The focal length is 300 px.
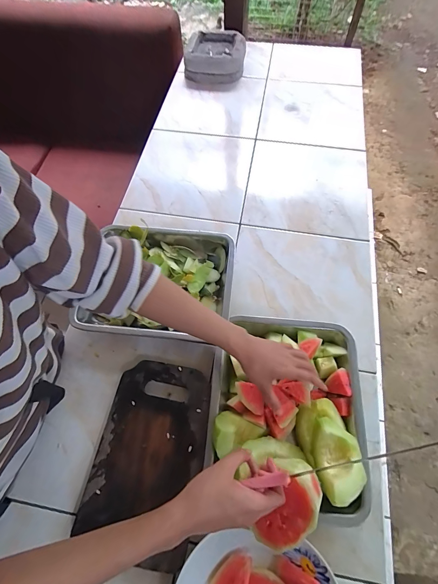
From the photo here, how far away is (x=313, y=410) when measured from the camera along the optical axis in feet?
1.57

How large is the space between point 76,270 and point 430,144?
267.5 centimetres

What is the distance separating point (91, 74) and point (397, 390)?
1969mm

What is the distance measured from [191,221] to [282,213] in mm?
222

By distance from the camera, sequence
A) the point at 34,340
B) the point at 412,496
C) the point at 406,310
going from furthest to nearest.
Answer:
the point at 406,310 → the point at 412,496 → the point at 34,340

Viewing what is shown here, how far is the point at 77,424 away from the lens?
1.707ft

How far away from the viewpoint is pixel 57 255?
0.28 meters

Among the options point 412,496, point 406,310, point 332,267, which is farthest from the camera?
point 406,310

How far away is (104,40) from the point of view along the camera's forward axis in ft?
3.95

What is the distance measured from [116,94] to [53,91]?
295mm

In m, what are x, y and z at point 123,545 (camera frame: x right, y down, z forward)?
(-0.090, 0.240, 0.284)

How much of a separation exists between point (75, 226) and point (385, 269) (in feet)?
5.83

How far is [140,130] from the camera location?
1.43 m

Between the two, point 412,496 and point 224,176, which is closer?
point 224,176

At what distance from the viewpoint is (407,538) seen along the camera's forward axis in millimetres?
1099

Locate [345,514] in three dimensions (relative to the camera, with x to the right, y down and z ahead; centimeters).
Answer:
(18.0, 31.6, 42.7)

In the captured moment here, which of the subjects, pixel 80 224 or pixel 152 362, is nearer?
pixel 80 224

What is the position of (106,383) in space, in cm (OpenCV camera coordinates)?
(-20.8, 16.9, 55.4)

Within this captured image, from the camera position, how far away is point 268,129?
86.6cm

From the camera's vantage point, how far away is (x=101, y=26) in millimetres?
1174

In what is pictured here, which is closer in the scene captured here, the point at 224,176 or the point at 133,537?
the point at 133,537

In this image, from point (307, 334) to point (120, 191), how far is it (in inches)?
37.43

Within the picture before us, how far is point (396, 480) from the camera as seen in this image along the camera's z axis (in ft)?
3.85
